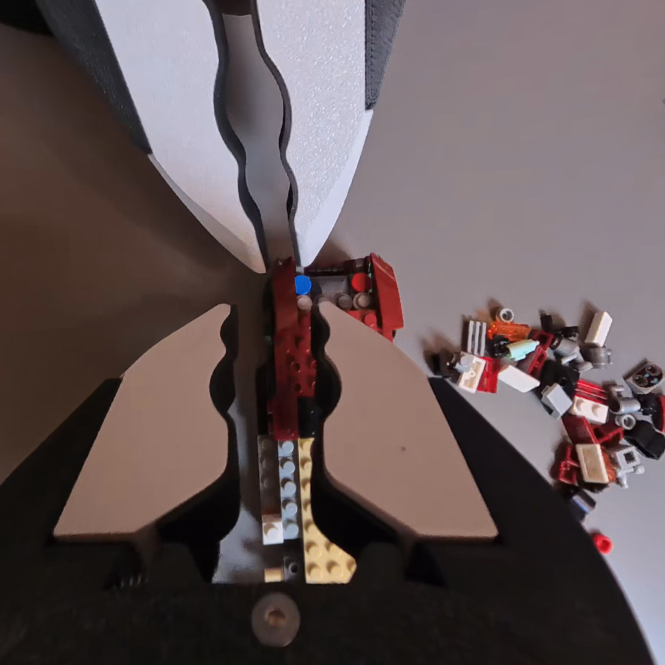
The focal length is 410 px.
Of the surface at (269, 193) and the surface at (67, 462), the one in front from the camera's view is the surface at (67, 462).
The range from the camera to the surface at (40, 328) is 16.3 cm.
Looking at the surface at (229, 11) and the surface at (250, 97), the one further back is the surface at (250, 97).
